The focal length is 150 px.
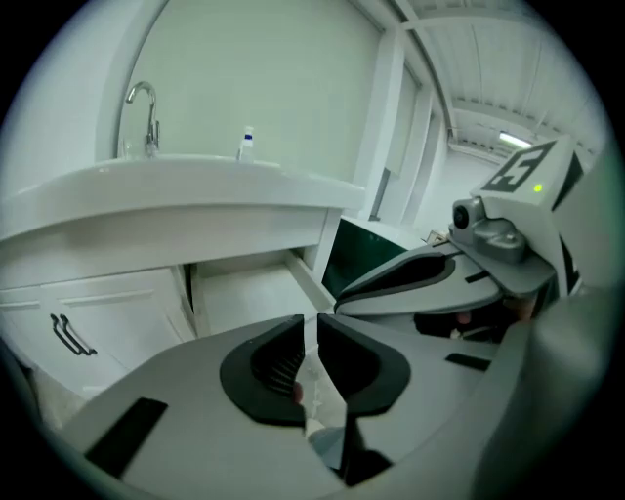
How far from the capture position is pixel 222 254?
0.210 metres

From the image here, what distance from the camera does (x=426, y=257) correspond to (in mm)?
101

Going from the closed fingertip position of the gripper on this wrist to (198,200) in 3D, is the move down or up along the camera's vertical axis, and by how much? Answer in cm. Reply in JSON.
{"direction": "up", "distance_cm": 10.4}

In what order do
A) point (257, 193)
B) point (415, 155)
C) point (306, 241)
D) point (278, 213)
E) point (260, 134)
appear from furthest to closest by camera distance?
1. point (415, 155)
2. point (260, 134)
3. point (306, 241)
4. point (278, 213)
5. point (257, 193)

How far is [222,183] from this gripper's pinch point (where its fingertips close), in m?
0.165

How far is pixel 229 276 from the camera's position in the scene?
0.319 m

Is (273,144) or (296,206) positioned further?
(273,144)

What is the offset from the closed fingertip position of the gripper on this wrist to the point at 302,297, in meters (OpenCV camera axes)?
(-0.026, 0.070, 0.235)

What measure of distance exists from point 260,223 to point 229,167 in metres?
0.103

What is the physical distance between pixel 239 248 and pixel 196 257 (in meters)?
0.068

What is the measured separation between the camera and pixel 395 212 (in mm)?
1765

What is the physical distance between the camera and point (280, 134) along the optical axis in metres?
0.680

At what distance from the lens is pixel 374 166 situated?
1033mm

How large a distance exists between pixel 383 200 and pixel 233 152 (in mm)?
1873

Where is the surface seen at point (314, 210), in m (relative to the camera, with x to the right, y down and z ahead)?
(0.010, -0.071, 0.282)

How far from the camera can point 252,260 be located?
1.150 ft

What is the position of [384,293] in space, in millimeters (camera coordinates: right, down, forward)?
(46, 29, 82)

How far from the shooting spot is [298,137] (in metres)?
0.742

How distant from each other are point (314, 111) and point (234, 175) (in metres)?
0.932

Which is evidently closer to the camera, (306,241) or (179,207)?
(179,207)

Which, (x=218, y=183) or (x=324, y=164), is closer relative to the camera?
(x=218, y=183)

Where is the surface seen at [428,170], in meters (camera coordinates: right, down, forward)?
(1.954, -1.261, 1.873)

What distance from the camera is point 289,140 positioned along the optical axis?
72.3 cm

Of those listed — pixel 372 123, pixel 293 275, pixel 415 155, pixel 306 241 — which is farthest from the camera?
pixel 415 155

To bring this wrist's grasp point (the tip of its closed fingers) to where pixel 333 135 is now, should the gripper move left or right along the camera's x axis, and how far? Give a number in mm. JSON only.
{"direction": "right", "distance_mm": 154}

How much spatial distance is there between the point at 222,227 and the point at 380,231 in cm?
46.3

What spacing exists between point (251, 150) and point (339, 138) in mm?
735
